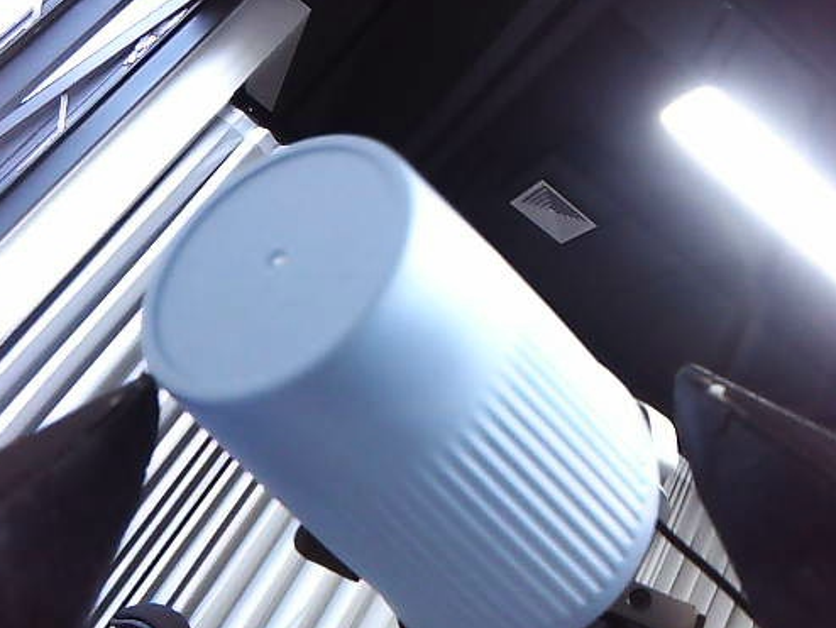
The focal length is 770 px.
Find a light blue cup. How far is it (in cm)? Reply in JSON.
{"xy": [335, 324], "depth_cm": 11.0}
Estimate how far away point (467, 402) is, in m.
0.12
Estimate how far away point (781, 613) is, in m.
0.10
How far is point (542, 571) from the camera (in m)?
0.13
